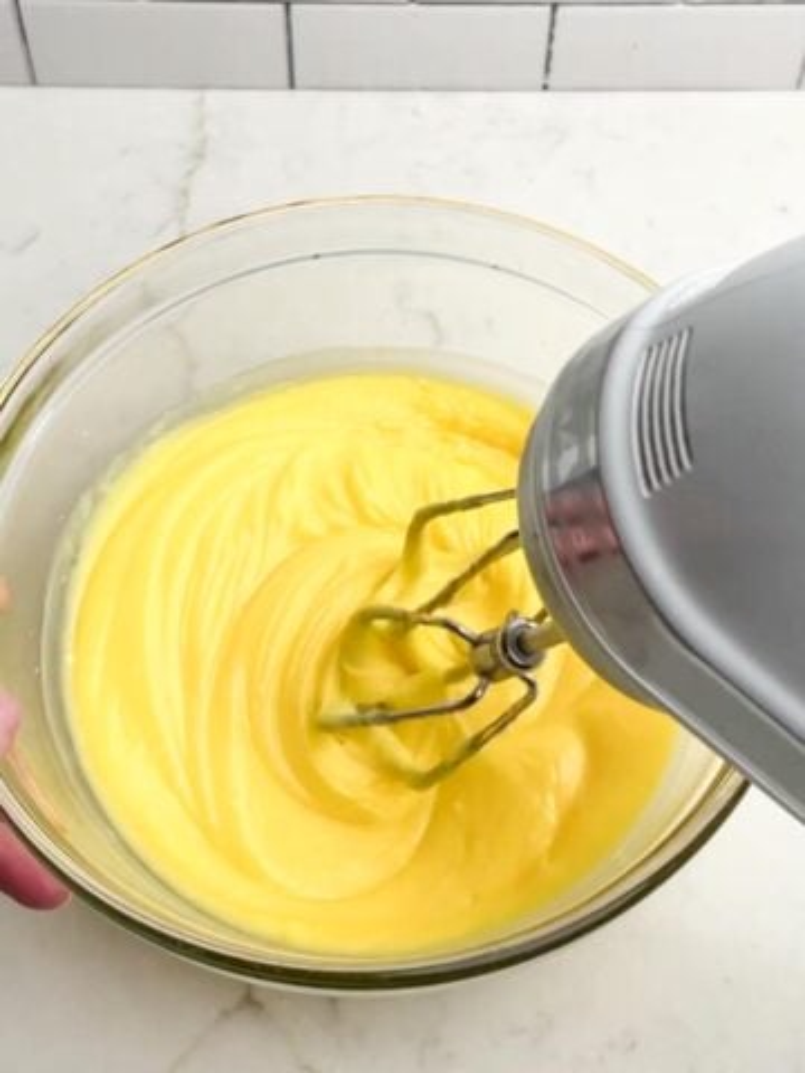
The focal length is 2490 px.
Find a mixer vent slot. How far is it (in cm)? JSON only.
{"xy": [663, 414], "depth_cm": 52.9}
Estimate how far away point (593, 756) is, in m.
0.725
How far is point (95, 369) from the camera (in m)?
0.757
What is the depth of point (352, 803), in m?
0.717
